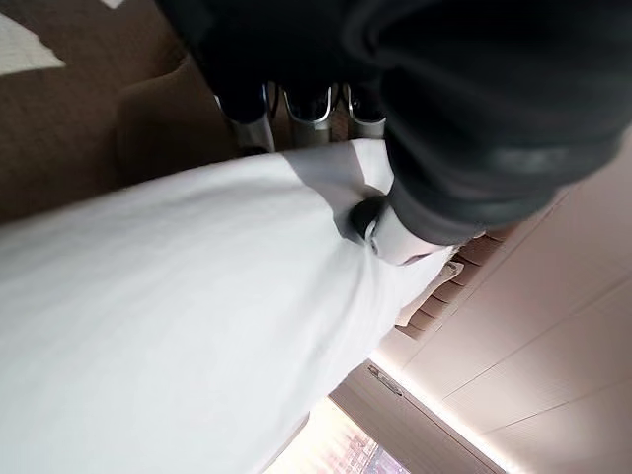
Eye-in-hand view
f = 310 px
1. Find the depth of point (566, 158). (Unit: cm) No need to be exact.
Around 12 cm
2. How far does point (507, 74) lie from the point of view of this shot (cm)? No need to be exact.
Around 10 cm
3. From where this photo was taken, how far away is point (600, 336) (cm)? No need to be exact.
Around 98 cm
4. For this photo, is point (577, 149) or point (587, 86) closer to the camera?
Point (587, 86)
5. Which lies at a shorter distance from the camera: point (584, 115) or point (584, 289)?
Point (584, 115)
